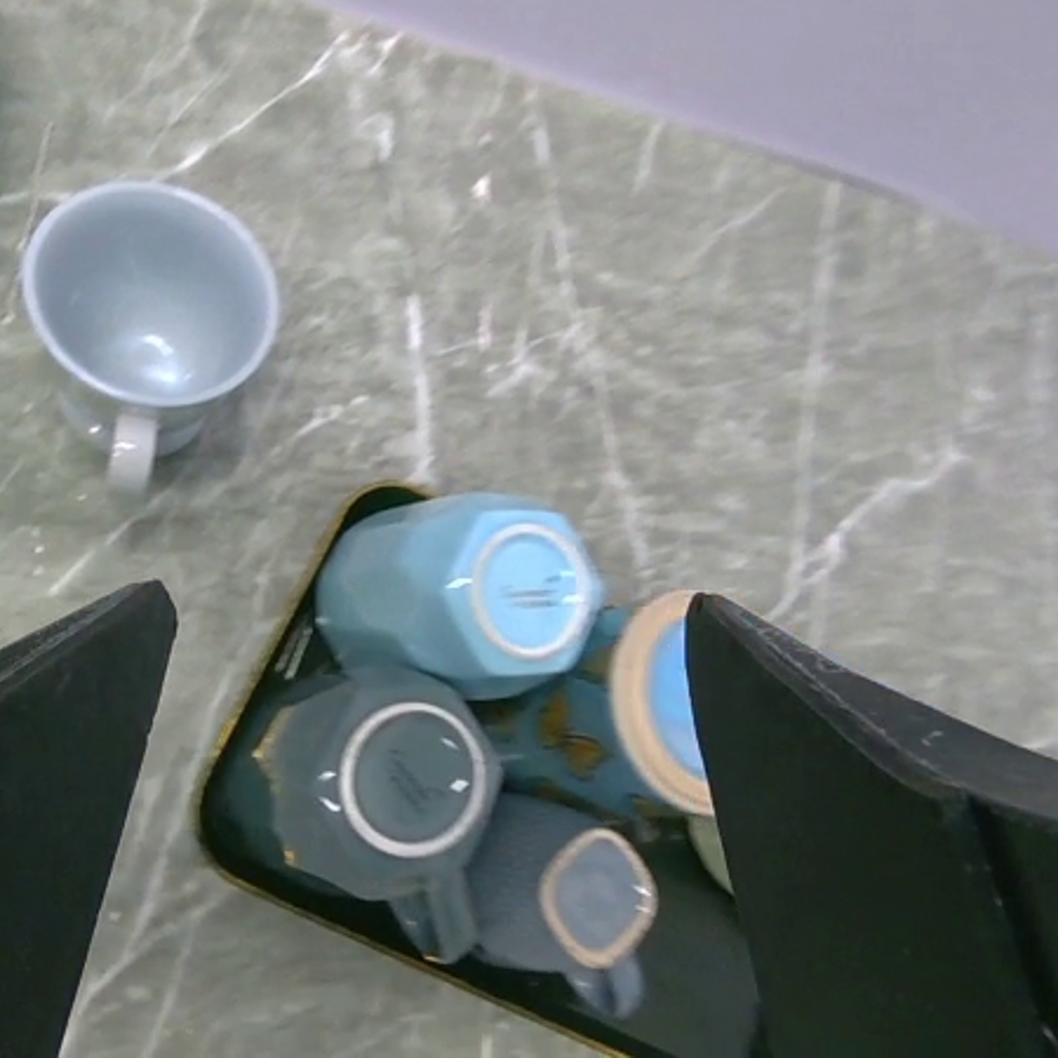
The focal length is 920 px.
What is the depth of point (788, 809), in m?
0.101
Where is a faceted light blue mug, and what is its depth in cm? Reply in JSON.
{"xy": [471, 588], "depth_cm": 31.1}
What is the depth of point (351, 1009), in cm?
37.0
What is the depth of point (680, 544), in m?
0.503
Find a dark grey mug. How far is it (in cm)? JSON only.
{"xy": [565, 892], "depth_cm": 32.3}
